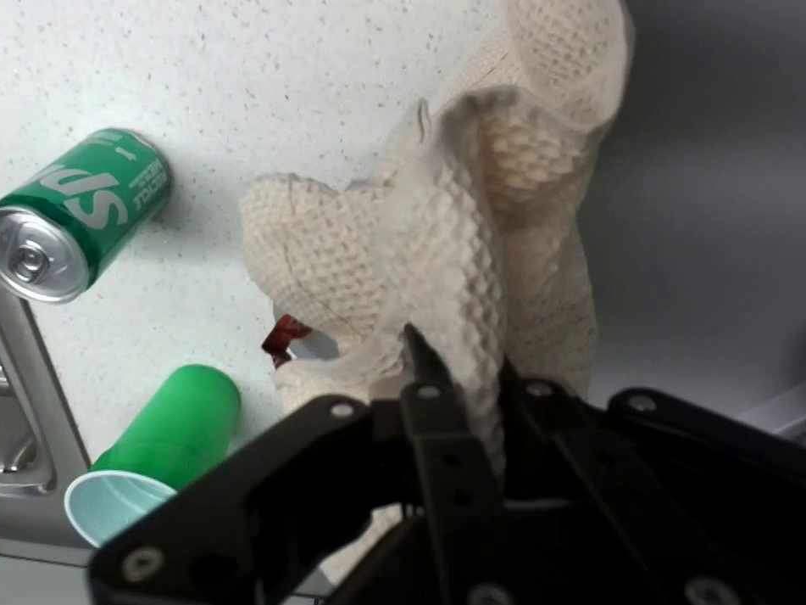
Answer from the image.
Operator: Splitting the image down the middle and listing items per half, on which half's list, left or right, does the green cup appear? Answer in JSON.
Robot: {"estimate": "left"}
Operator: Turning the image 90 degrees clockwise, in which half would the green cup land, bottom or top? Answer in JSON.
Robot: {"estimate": "top"}
